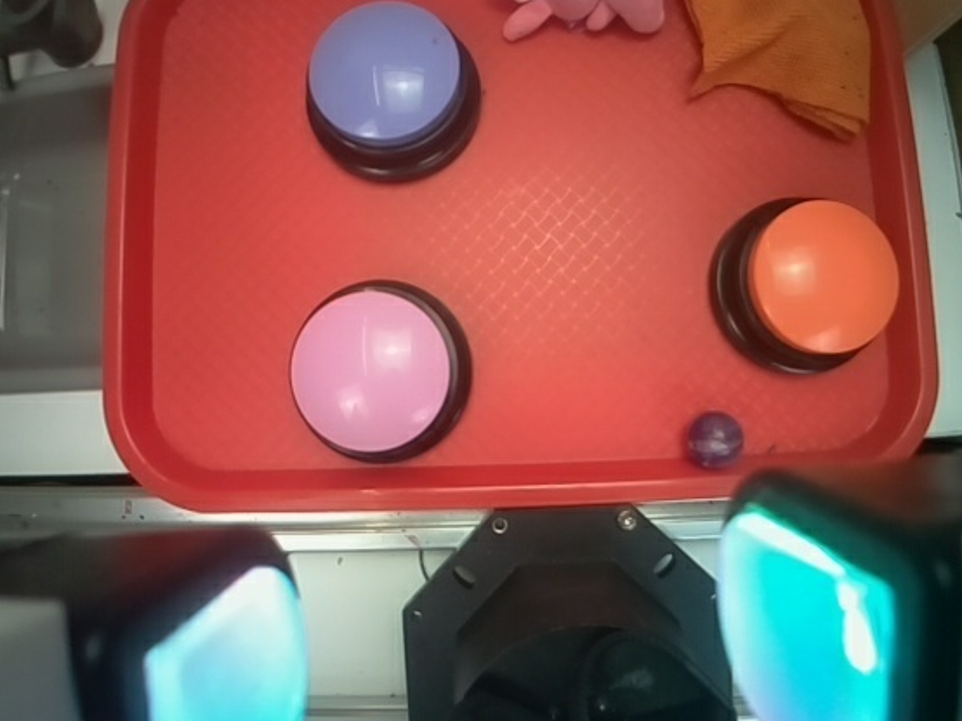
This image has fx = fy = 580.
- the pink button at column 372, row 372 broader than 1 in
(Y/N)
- Y
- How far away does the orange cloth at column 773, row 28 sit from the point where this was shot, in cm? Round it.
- ~26 cm
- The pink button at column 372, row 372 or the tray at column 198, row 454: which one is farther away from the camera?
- the tray
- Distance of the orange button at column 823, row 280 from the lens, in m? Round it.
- ~0.25 m
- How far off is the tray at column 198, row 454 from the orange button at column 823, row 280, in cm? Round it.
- ~30 cm
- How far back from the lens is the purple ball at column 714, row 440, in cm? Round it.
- ~25 cm
